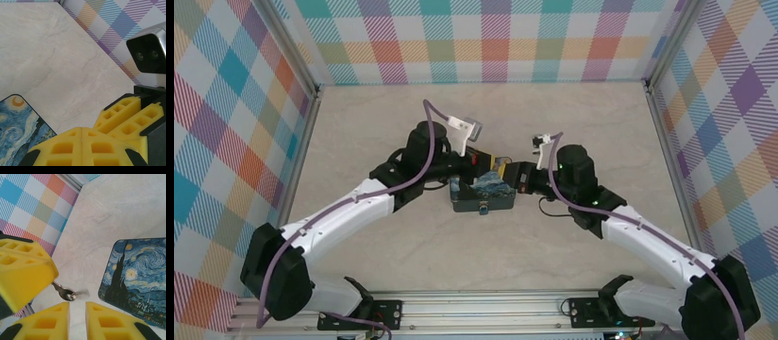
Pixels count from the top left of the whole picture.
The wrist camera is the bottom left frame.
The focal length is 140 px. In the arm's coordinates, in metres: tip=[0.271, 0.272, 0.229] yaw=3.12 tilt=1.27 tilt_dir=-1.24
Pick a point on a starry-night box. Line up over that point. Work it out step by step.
Starry-night box: at (146, 278)
Spot straight below the gripper: (163, 331)
Offset right in the image ≈ 0.002 m
Offset up in the image ≈ 0.074 m
Image right, in the arm's axes = (cos(yaw), sin(yaw)) = (cos(3.12), sin(3.12)) = (-1.000, 0.022)
Image up, in the arm's axes = (-sin(yaw), cos(yaw)) = (-0.022, -1.000)
Move = offset right × image right + offset up × image up = 0.002 × (-1.000, 0.022) + 0.074 × (-0.022, -1.000) = (-0.004, -0.074) m
New position = tip + move = (0.271, 0.272) + (-0.004, -0.074) = (0.267, 0.198) m
Length of the move = √((-0.004)² + (-0.074)²) = 0.074 m
Lined up already (within 0.02 m)? 0.074 ≥ 0.02, so no
